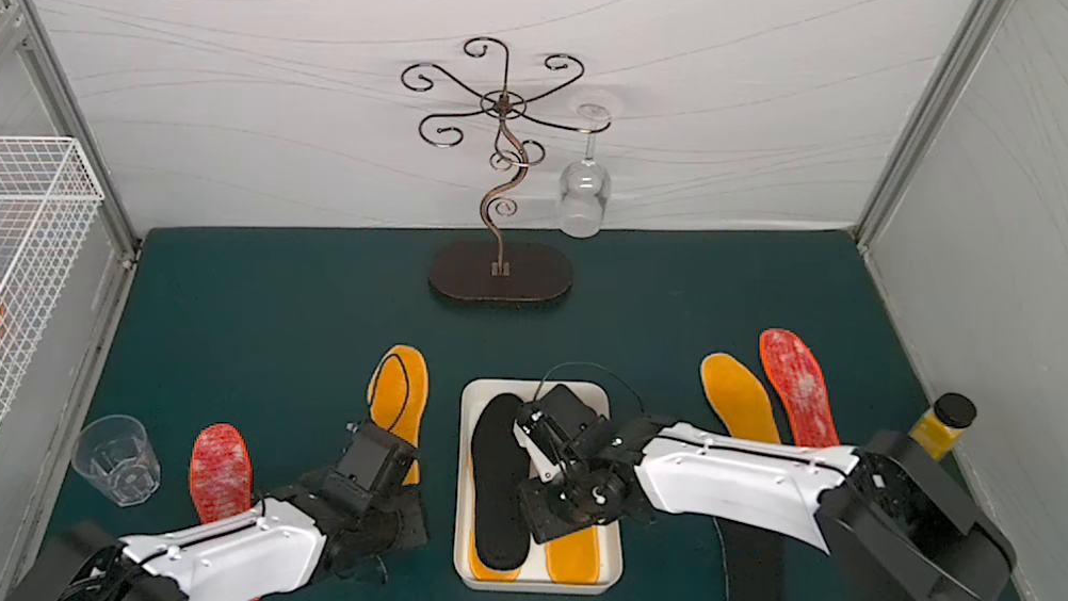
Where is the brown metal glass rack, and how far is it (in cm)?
(467, 274), 117.6 cm
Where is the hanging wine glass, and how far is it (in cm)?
(585, 190), 99.6 cm
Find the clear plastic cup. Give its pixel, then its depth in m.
(114, 452), 0.957 m
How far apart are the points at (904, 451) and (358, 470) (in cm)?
44.3
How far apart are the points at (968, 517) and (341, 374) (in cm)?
75.5
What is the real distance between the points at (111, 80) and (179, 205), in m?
0.229
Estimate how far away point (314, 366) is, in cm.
108.5
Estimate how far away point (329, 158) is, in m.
1.152
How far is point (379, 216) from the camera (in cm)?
126.8
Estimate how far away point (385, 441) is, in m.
0.722
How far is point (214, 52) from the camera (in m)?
1.027
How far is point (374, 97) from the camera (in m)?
1.101
